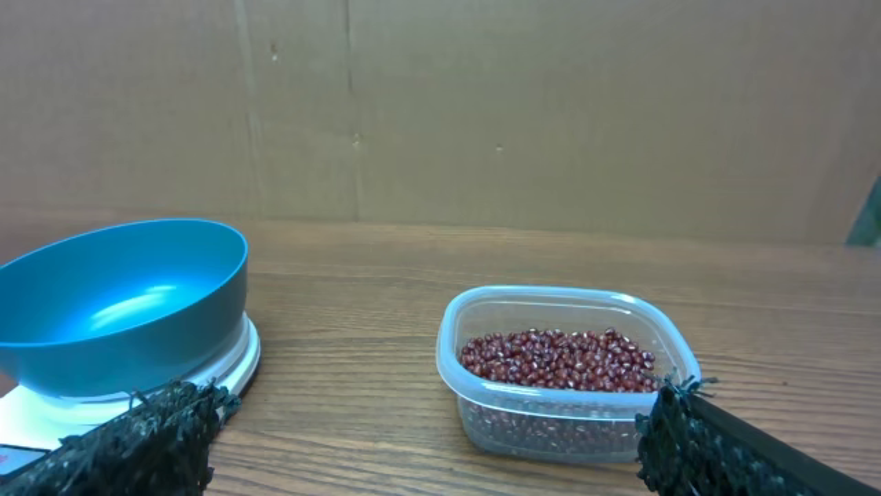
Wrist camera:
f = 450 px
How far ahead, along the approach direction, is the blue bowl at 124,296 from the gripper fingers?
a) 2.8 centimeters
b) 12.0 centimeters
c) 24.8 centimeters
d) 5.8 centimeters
c
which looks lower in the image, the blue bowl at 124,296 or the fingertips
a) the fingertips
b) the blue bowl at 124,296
a
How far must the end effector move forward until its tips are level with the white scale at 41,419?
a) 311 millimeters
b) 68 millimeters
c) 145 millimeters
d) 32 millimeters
c
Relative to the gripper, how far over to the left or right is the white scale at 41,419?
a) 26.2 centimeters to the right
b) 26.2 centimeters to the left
b
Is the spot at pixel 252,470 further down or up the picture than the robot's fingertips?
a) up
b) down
b
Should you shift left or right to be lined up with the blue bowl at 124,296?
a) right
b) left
b
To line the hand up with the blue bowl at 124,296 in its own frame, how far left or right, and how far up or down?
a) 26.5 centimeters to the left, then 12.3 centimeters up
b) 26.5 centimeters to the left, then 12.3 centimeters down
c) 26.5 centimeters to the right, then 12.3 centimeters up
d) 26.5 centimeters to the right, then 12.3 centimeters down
b
